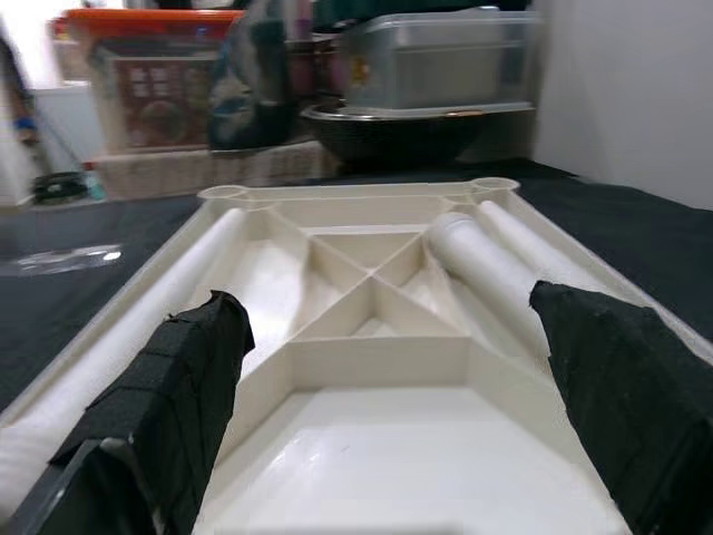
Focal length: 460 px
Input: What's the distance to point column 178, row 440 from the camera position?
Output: 2.8 inches
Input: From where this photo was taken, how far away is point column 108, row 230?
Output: 19.5 inches
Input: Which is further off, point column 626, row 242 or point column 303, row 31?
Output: Point column 303, row 31
